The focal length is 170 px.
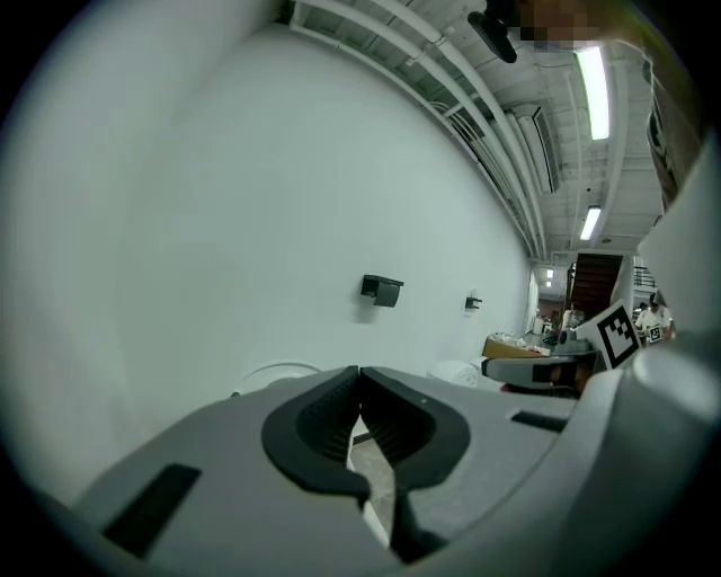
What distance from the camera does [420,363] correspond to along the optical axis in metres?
1.162

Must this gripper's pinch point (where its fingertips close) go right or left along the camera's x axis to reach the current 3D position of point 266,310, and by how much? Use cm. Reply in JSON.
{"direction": "left", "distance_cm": 39.0}

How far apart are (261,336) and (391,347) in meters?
0.713

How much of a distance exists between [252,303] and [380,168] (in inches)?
36.93

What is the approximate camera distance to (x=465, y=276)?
4.562 feet

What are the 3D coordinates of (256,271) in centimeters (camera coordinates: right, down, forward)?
(-40.8, -6.1, 60.0)

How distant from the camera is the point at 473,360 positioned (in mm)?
1584

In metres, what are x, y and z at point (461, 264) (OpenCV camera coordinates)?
(0.860, -0.192, 1.336)

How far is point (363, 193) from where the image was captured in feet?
2.646

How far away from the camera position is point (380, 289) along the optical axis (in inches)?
30.30

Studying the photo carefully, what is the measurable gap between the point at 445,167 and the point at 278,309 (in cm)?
158.6

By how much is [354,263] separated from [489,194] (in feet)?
6.941

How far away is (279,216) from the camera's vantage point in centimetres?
62.3

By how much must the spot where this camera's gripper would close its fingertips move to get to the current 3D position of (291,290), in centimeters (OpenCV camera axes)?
(-29.9, -3.8, 56.6)

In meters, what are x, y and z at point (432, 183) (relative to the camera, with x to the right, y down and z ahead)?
(0.515, -0.755, 1.076)

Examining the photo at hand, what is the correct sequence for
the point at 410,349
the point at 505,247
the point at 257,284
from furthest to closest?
the point at 505,247, the point at 410,349, the point at 257,284

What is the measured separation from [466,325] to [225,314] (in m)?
1.847

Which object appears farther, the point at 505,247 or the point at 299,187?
the point at 505,247

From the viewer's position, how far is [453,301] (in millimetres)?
1311

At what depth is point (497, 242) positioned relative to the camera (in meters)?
1.825

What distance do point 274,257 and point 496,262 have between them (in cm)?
240.1

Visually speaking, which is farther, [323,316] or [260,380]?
[323,316]

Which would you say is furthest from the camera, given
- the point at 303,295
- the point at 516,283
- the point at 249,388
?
the point at 516,283

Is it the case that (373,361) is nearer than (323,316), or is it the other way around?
(323,316)

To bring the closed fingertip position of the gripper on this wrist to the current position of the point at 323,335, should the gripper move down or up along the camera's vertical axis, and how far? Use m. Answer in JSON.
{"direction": "down", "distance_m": 0.174}

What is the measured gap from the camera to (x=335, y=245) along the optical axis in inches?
29.87

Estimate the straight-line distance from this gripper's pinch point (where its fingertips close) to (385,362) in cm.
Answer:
96.9
